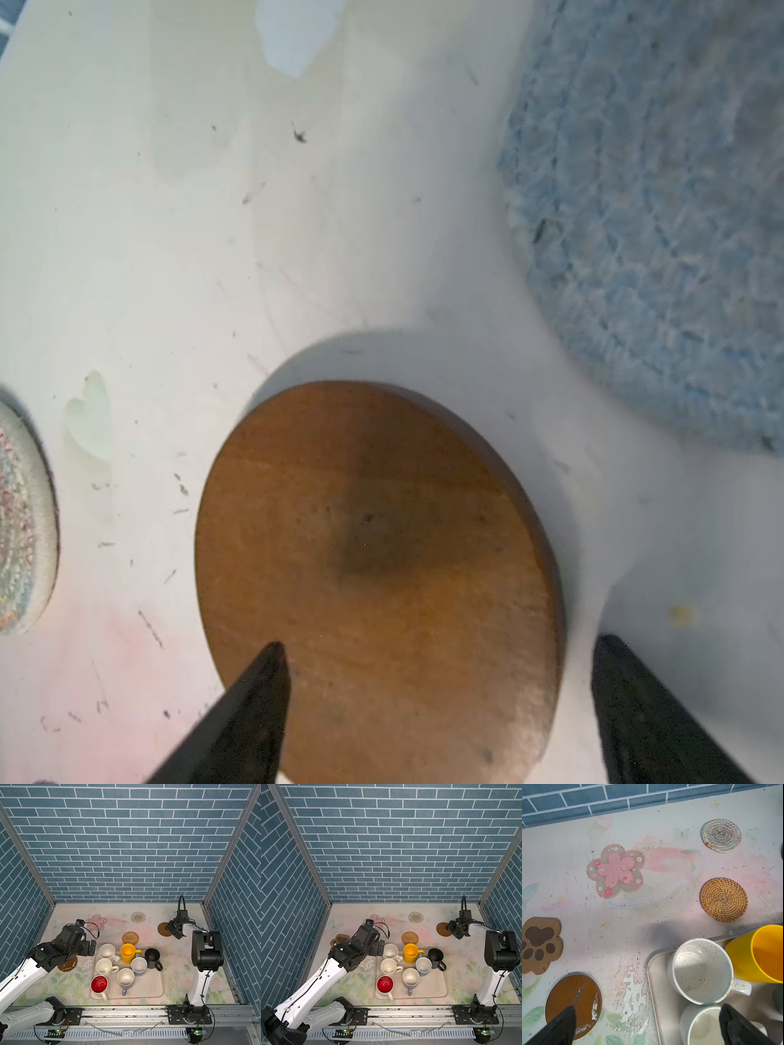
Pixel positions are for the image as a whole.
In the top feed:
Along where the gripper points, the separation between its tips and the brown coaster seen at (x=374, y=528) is 2 centimeters.
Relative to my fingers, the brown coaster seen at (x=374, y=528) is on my left.
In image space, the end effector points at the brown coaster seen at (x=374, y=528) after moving up.
